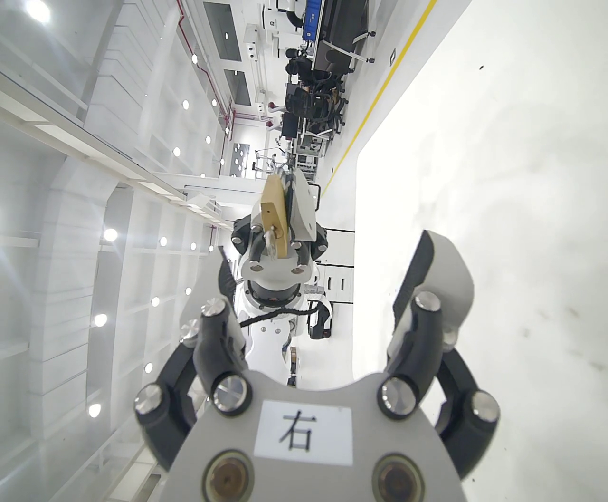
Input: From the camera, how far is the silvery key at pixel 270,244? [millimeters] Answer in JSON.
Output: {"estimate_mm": 163}
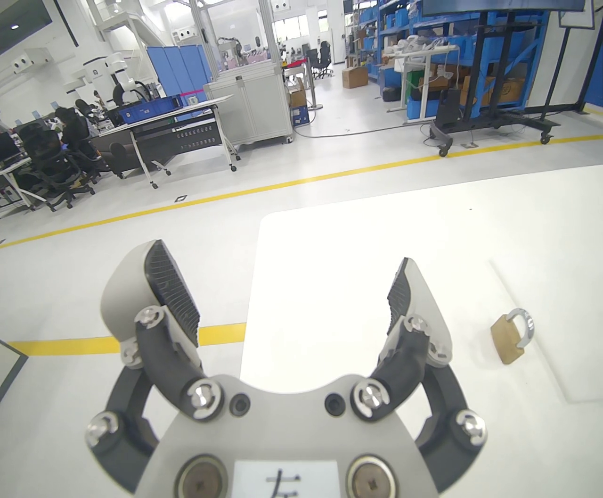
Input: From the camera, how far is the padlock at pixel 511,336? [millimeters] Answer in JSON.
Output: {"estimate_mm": 223}
